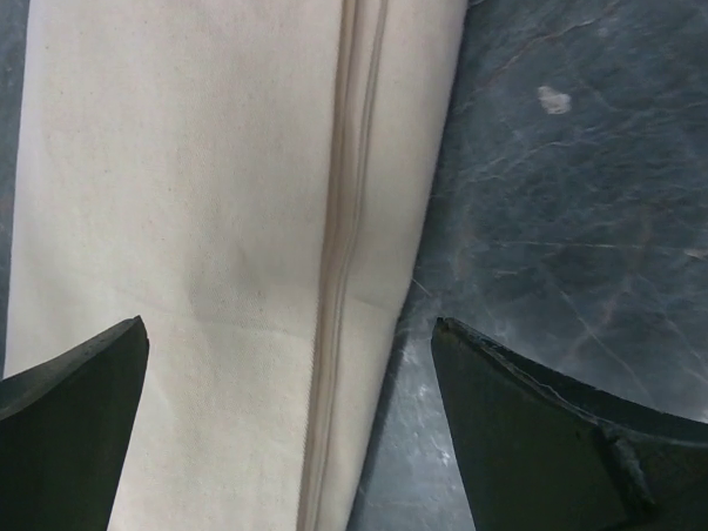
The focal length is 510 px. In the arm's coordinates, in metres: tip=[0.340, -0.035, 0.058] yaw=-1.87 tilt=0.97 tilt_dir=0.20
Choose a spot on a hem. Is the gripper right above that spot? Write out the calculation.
Hem: at (292, 340)
Spot straight below the gripper: (332, 315)
Error right in the picture ≈ -0.013 m
Error up in the picture ≈ -0.009 m
Picture right, in the arm's axes = (cos(yaw), sin(yaw)) = (cos(-1.87), sin(-1.87)) = (-0.295, -0.956)
Picture up, in the arm's axes = (-sin(yaw), cos(yaw)) = (0.956, -0.295)
Move = error right × picture right + error up × picture up = -0.013 × (-0.295, -0.956) + (-0.009) × (0.956, -0.295) = (-0.005, 0.015) m
Goal = tip + move = (0.340, -0.035) + (-0.005, 0.015) = (0.335, -0.020) m
Length of the move = √((-0.005)² + 0.015²) = 0.016 m
Lined up (within 0.02 m)? 0.016 < 0.02, so yes
